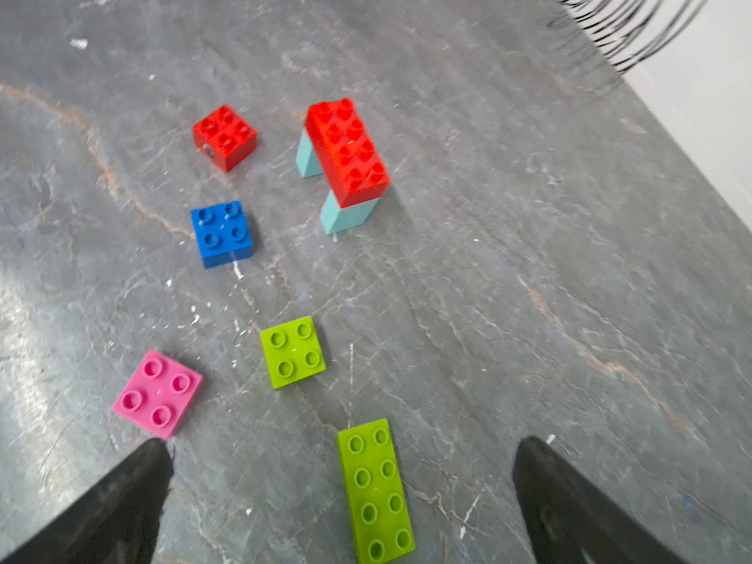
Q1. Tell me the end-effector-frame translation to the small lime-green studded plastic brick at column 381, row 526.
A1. 1.9 centimeters right; 12.8 centimeters down; 4.8 centimeters forward

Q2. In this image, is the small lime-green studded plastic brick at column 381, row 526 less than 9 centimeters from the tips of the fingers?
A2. no

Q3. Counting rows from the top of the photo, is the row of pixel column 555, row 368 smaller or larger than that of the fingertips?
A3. smaller

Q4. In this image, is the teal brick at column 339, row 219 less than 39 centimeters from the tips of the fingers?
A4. yes

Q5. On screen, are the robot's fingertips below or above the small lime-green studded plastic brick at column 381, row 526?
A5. above

